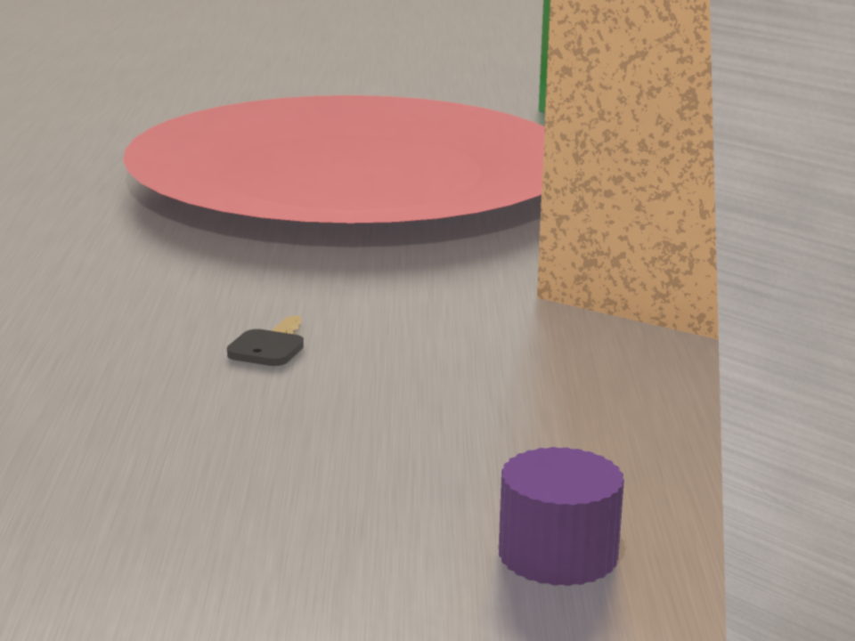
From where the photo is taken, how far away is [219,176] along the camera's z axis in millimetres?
888

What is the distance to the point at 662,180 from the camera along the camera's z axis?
680mm

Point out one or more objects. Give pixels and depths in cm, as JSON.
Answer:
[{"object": "key", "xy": [268, 344], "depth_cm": 66.9}]

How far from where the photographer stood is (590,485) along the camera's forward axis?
0.500 m

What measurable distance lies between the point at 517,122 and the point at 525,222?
0.151 meters

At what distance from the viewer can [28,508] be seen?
0.540 m

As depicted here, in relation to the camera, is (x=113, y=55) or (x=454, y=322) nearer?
(x=454, y=322)

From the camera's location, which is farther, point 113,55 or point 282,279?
point 113,55

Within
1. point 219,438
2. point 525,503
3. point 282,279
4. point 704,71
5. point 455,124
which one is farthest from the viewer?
point 455,124

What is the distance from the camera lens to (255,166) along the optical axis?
2.991ft

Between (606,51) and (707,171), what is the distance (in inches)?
2.68

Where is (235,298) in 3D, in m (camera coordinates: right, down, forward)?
(-0.090, -0.010, 0.727)

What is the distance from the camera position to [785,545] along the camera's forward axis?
1.274ft

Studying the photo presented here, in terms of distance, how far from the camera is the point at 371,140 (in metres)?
0.967

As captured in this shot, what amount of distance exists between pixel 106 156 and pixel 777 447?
0.642 m

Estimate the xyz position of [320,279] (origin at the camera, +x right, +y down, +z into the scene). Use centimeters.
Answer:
(-5.2, -2.0, 75.2)

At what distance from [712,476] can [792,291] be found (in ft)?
0.757

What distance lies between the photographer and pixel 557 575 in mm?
498
